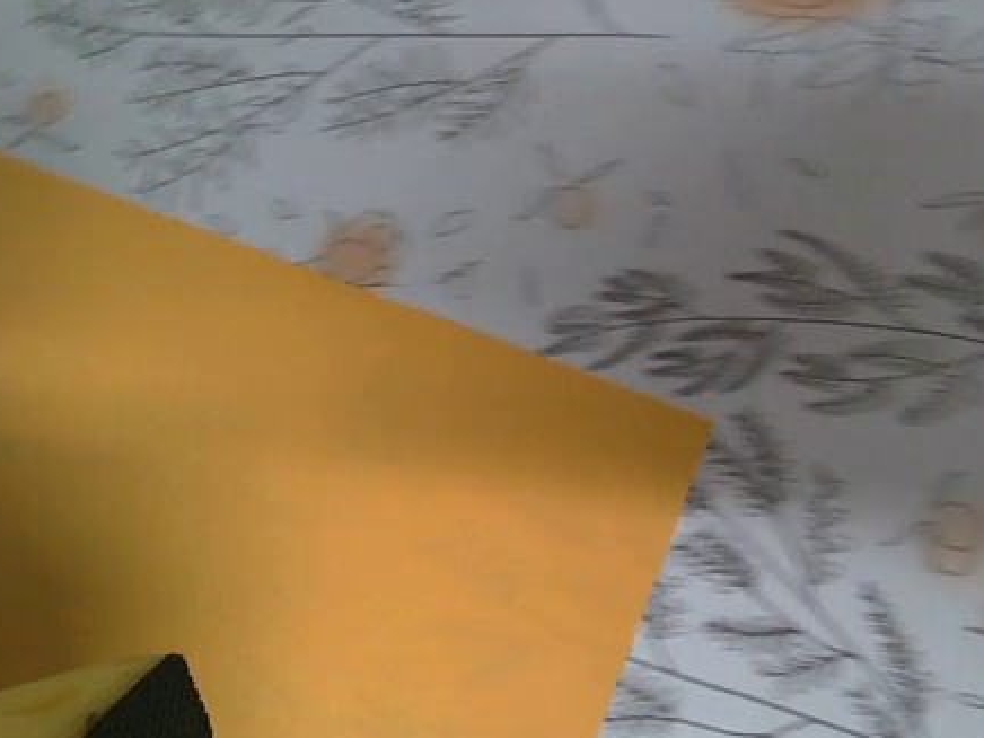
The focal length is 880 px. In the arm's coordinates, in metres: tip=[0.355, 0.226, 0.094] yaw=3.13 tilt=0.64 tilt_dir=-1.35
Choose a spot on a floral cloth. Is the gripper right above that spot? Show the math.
Floral cloth: pixel (899, 143)
Going straight down, the gripper lands at: (698, 611)
Error right in the image ~ 0.043 m
Error up in the image ~ 0.092 m
Image right, in the arm's axes = (cos(yaw), sin(yaw)) = (cos(3.13), sin(3.13)) = (-1.000, 0.012)
Image up, in the arm's axes = (-sin(yaw), cos(yaw)) = (-0.012, -1.000)
Move = error right * image right + error up * image up = 0.043 * (-1.000, 0.012) + 0.092 * (-0.012, -1.000) = (-0.044, -0.091) m
New position = tip + move = (0.355, 0.226) + (-0.044, -0.091) = (0.311, 0.135) m
Distance to move = sqrt((-0.044)**2 + (-0.091)**2) = 0.101 m
Lined up (within 0.02 m)? 0.101 >= 0.02, so no
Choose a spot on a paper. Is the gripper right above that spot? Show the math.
Paper: pixel (393, 526)
Going straight down, the gripper lands at: (698, 611)
Error right in the image ~ -0.063 m
Error up in the image ~ 0.017 m
Image right, in the arm's axes = (cos(yaw), sin(yaw)) = (cos(3.13), sin(3.13)) = (-1.000, 0.012)
Image up, in the arm's axes = (-sin(yaw), cos(yaw)) = (-0.012, -1.000)
Move = error right * image right + error up * image up = -0.063 * (-1.000, 0.012) + 0.017 * (-0.012, -1.000) = (0.063, -0.018) m
New position = tip + move = (0.355, 0.226) + (0.063, -0.018) = (0.418, 0.208) m
Distance to move = sqrt(0.063**2 + (-0.018)**2) = 0.066 m
Lined up (within 0.02 m)? 0.066 >= 0.02, so no
